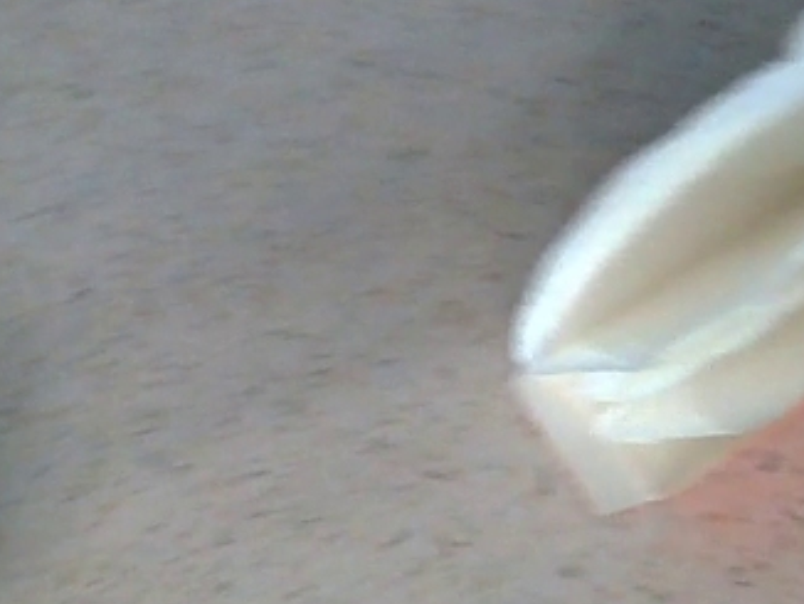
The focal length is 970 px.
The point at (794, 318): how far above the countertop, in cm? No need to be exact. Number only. 7
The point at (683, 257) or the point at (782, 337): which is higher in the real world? point at (782, 337)
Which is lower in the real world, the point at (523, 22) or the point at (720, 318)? point at (523, 22)
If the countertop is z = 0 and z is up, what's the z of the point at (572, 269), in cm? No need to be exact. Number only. 4
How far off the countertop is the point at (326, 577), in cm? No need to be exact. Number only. 0
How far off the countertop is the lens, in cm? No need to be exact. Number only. 27
